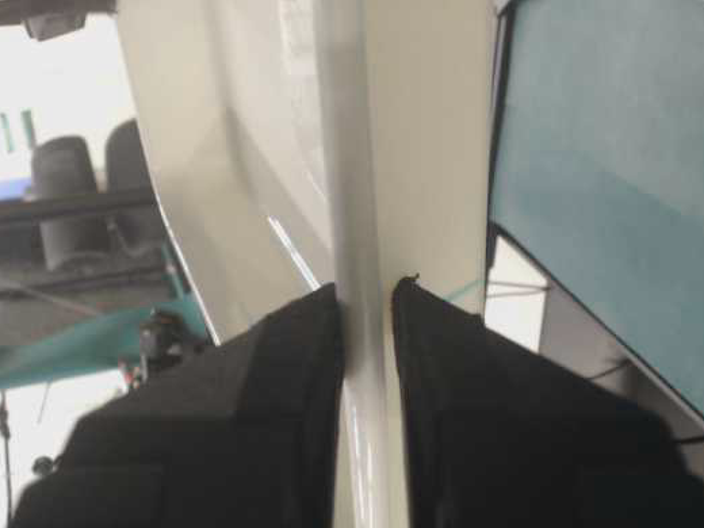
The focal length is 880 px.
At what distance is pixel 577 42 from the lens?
76.6 centimetres

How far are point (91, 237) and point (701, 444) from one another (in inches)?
56.04

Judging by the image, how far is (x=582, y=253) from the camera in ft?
2.66

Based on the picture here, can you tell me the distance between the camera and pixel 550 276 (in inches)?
34.36

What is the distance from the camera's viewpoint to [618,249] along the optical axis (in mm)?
759

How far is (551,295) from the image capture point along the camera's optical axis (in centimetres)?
88.2

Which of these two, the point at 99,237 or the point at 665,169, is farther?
the point at 99,237

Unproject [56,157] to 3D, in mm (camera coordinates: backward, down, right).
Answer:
(-1871, -225, -627)

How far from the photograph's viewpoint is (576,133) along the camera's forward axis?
2.591ft

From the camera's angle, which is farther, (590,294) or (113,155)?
(113,155)

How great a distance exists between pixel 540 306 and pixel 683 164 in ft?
0.92

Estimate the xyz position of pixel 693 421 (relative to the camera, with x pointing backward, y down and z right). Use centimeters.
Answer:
(-69.4, 12.5, 27.1)

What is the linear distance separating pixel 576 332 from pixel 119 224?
1225mm

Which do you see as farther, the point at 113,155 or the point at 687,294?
the point at 113,155

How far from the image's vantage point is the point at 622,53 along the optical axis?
2.332 feet

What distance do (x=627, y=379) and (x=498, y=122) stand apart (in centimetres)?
30.3

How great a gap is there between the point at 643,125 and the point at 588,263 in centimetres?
15.5

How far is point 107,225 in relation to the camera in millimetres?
1850

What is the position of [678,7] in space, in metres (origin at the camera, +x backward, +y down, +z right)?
(-0.639, -0.185, 0.235)

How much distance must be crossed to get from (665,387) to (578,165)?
0.21 m

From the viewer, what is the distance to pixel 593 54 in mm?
747
